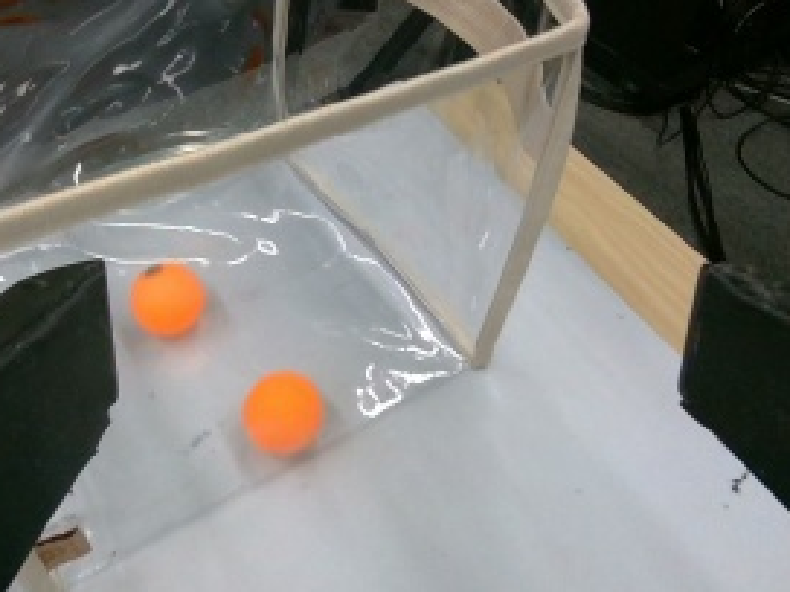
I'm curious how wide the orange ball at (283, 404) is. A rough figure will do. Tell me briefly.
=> Maybe 0.04 m.
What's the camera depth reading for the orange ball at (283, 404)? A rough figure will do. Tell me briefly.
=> Approximately 0.30 m.
